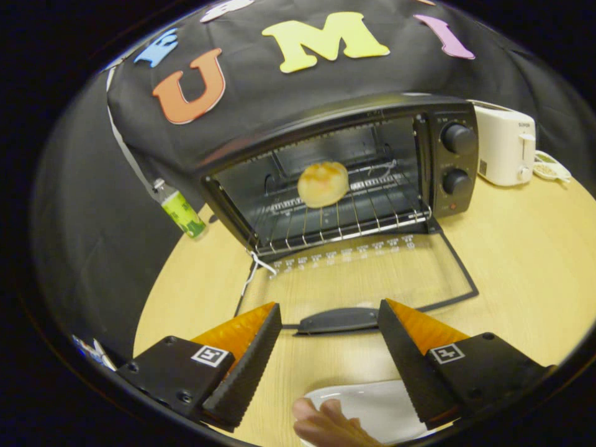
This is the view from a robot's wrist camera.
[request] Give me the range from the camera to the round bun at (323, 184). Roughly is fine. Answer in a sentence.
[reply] From the viewpoint of this photo, the round bun at (323, 184) is 24 cm away.
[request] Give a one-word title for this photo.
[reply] Toasting
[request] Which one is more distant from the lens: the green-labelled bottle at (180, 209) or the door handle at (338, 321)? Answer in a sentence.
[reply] For the green-labelled bottle at (180, 209) versus the door handle at (338, 321), the deeper object is the green-labelled bottle.
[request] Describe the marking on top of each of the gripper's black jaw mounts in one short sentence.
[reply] Each one has a small square black-and-white marker on it.
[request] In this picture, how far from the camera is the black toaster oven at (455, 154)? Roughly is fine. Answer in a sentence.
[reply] Relative to the camera, the black toaster oven at (455, 154) sits at a depth of 15 cm.
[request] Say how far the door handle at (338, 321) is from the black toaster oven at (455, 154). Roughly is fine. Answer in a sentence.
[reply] The 3D distance between the door handle at (338, 321) and the black toaster oven at (455, 154) comes to 23 cm.
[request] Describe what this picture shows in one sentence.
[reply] A gripper's two jaws point toward an open black toaster oven with a round, bread-like item inside, set on a light wooden table in front of a dark cloth with colourful letters.
